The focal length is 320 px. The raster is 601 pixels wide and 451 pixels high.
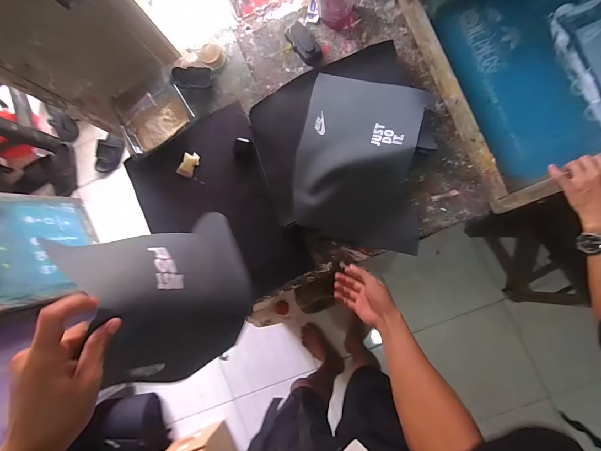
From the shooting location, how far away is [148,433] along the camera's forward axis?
126.2 centimetres

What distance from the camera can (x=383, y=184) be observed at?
2.335ft

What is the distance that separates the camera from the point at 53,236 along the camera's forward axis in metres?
1.26

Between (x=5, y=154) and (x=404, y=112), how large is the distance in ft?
5.64

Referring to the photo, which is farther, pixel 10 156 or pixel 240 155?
pixel 10 156

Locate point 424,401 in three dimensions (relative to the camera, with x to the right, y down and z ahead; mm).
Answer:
(164, 233, 421)

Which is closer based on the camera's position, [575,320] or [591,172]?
[591,172]

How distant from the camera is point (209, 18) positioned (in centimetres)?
163.7

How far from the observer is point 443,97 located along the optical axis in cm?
70.9

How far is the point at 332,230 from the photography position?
728mm

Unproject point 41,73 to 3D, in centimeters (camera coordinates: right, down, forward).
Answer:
(-62.1, -36.4, 76.0)

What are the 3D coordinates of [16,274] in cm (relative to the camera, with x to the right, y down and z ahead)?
(-99.2, 17.3, 110.9)

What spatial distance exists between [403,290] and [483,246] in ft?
1.10

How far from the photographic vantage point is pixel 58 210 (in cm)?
128.4

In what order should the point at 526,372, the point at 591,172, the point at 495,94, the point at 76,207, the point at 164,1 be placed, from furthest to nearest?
the point at 164,1 > the point at 76,207 > the point at 526,372 > the point at 495,94 > the point at 591,172

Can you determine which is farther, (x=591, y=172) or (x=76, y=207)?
(x=76, y=207)

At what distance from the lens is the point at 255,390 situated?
1.29 metres

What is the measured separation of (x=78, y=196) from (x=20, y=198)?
0.26 meters

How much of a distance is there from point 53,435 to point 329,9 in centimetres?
85.2

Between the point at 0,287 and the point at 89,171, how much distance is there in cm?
59.0

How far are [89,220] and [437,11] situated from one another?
1.54 m

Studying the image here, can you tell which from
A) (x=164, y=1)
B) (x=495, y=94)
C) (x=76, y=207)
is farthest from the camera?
(x=164, y=1)

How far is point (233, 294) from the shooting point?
602 millimetres
